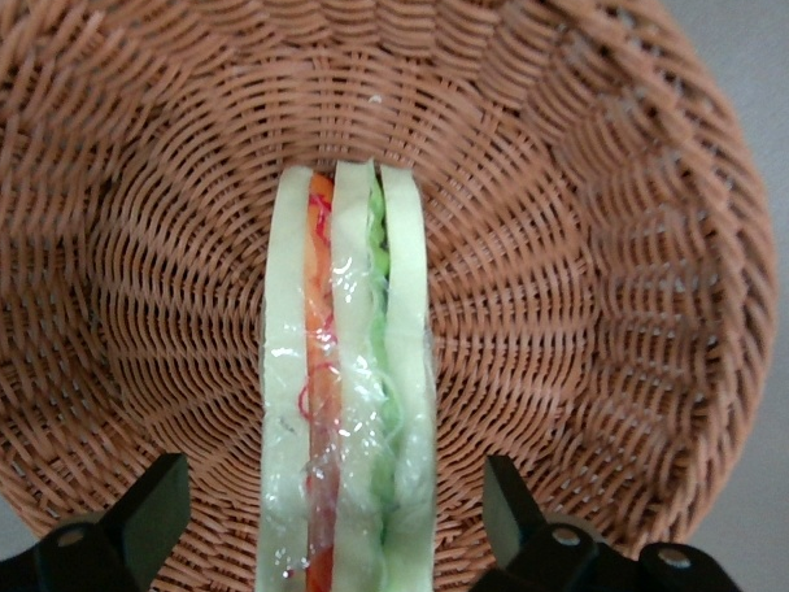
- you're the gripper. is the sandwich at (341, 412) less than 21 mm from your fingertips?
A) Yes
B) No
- B
